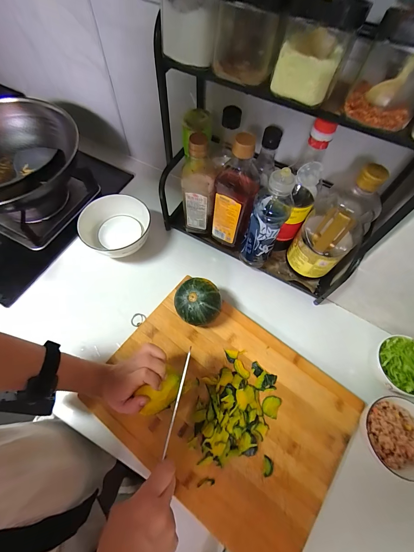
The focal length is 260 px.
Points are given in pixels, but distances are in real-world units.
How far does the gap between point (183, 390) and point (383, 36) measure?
0.52 metres

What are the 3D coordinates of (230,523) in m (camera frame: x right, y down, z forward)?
(0.035, 0.367, 0.380)

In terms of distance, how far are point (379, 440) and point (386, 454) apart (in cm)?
2.3

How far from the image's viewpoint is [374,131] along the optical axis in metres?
0.29

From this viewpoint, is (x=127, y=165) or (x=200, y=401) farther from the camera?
(x=127, y=165)

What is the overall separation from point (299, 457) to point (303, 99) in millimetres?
519

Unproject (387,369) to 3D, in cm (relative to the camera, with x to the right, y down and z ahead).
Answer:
(32.2, 16.8, 45.9)

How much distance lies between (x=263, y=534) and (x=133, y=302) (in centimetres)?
46.4

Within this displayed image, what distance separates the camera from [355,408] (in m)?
0.45

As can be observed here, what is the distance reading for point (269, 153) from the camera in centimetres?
47.4

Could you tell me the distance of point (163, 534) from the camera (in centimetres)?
26.4

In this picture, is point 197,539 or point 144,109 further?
point 144,109

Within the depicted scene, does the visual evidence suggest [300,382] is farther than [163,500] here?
Yes

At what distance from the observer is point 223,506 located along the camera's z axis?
389mm

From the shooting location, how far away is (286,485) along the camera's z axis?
401 mm

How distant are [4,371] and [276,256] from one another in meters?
0.52

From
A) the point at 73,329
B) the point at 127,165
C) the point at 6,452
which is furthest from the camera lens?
the point at 127,165

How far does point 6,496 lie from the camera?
0.28 meters

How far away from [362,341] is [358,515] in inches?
11.89

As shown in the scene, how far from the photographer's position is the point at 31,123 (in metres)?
0.61

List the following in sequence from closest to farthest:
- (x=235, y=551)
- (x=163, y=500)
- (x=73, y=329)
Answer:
1. (x=163, y=500)
2. (x=235, y=551)
3. (x=73, y=329)

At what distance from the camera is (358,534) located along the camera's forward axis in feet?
1.38

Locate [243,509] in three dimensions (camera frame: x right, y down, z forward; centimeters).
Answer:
(5.5, 35.2, 38.7)
